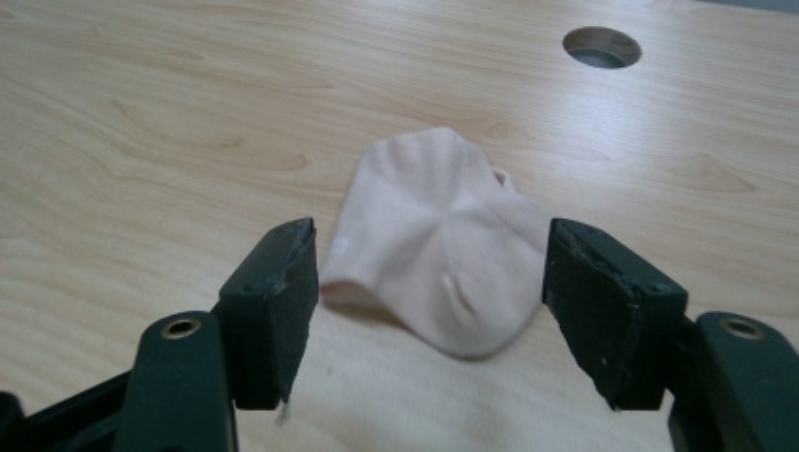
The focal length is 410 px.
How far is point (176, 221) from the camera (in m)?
0.195
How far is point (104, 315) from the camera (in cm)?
16.9
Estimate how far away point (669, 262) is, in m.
0.175
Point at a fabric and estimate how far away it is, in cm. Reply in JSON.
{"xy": [436, 253], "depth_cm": 16.1}
